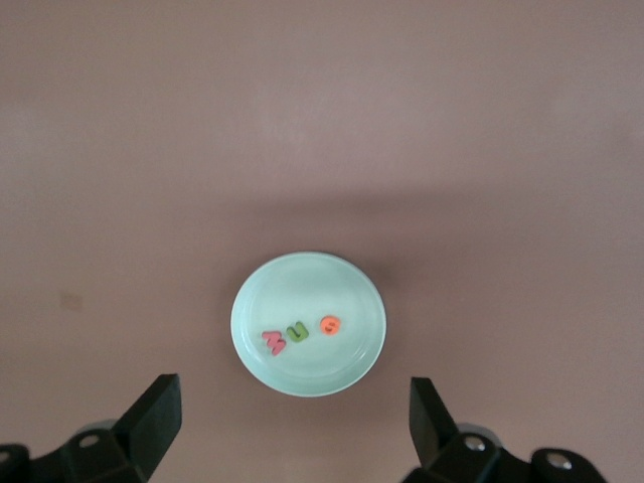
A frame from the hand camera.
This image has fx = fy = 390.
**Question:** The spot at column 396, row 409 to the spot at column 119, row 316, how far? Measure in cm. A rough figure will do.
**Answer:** 41 centimetres

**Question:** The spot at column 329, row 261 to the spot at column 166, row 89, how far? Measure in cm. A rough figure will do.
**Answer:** 29 centimetres

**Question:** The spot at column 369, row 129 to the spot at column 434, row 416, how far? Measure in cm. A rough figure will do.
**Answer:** 40 centimetres

